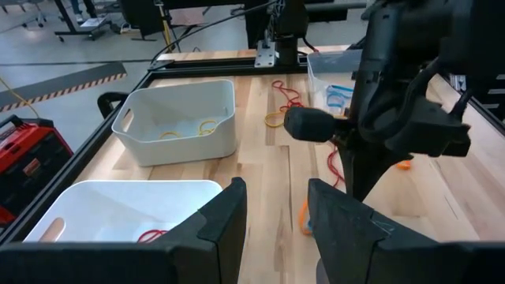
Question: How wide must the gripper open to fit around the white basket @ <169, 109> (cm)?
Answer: 19.2cm.

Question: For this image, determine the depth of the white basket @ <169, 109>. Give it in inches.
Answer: 20.1in.

